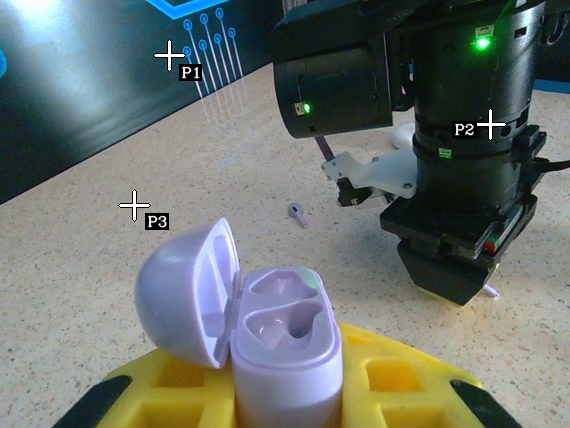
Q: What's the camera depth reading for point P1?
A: 23.4 inches
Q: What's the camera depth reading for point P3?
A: 16.9 inches
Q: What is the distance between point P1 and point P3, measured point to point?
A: 12.2 inches
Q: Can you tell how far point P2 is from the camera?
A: 6.7 inches
